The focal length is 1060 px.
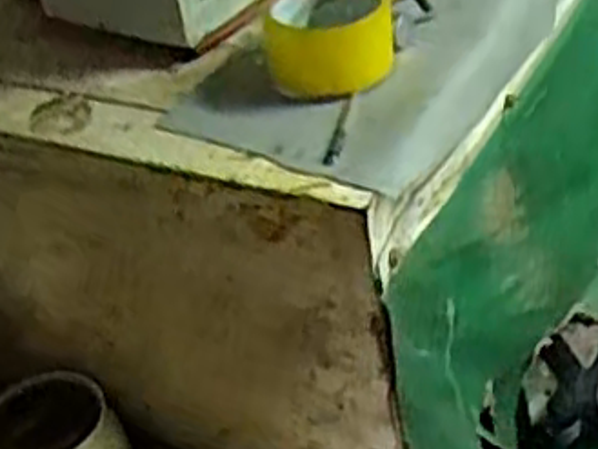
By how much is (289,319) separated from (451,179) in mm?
163

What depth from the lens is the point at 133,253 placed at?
31.92 inches

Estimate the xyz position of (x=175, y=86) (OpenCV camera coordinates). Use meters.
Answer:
(-0.095, -0.107, 0.818)

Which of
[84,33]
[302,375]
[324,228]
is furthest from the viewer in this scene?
[84,33]

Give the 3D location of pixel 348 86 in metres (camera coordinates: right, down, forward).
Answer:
(0.035, -0.099, 0.751)

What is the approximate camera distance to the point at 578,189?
0.96 metres

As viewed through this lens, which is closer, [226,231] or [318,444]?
[226,231]

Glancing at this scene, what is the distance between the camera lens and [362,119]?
0.70 meters

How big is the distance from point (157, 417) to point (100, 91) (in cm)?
28.2

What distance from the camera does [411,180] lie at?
2.367 ft

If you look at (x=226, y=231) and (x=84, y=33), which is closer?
(x=226, y=231)

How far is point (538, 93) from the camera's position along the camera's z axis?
861mm

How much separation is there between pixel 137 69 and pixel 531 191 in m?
0.34

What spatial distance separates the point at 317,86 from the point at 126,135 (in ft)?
0.47

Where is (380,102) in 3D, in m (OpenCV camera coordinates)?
(0.056, -0.083, 0.717)

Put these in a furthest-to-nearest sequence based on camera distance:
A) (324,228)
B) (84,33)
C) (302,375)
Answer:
(84,33), (302,375), (324,228)

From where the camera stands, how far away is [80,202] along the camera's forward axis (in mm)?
803

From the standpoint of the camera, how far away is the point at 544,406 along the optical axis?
0.94 m

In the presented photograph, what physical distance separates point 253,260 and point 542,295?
30.4 cm

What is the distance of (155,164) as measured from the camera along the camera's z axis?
0.74 meters

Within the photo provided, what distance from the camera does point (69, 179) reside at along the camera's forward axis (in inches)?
31.21

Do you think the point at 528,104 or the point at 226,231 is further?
the point at 528,104

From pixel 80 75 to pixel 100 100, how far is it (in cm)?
5.2
